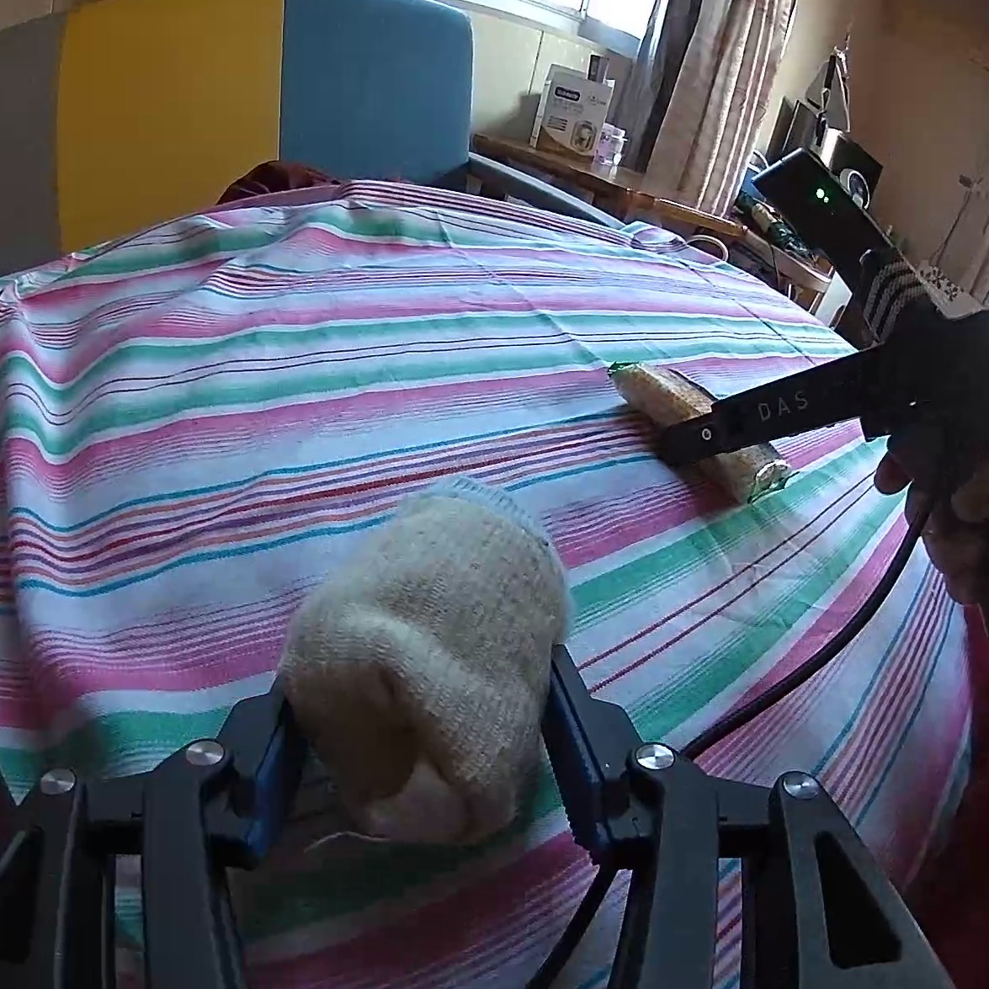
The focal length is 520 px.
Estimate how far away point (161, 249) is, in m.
0.289
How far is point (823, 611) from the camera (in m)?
0.174
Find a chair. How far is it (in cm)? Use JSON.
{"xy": [177, 123], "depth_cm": 57.1}
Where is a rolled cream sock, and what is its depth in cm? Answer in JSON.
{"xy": [433, 651], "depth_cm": 8.7}
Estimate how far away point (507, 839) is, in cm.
10.4
